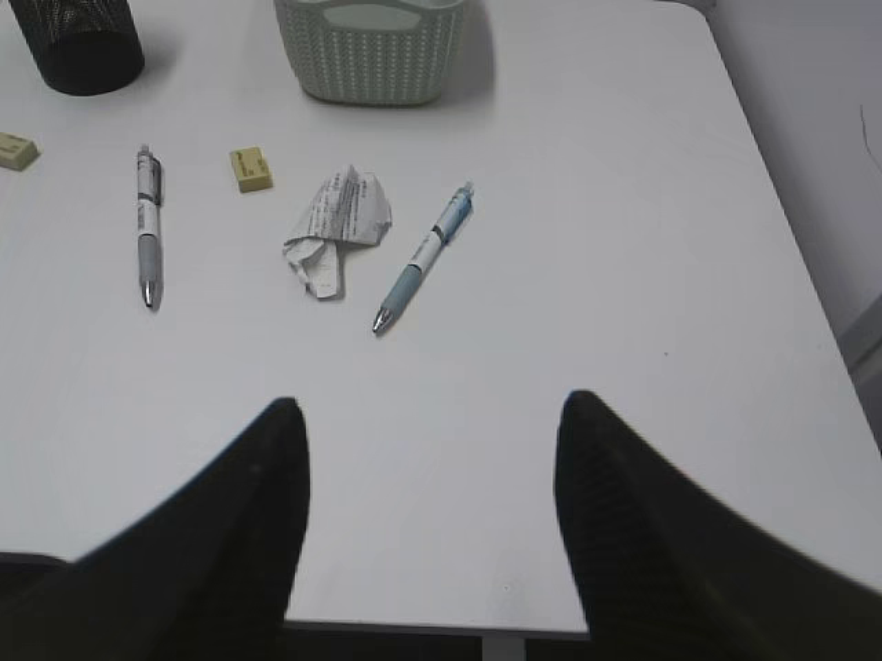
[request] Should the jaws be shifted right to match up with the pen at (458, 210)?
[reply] yes
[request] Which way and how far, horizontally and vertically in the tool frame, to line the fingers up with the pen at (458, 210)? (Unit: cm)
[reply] The alignment correction needed for the pen at (458, 210) in the gripper frame is 2 centimeters right and 6 centimeters down.
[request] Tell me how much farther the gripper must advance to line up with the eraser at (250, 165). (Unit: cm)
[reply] 37 centimeters or so.
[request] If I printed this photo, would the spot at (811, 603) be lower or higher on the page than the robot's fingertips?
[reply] In the photo, the spot at (811, 603) appears lower than the robot's fingertips.
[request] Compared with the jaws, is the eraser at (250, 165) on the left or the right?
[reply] I'd say left.
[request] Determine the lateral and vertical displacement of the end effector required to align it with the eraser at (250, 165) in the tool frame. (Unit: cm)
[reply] Move the gripper 12 centimeters left and 3 centimeters down.
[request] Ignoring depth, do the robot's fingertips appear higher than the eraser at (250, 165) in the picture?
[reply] No.
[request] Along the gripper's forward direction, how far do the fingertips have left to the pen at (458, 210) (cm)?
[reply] 35 centimeters.
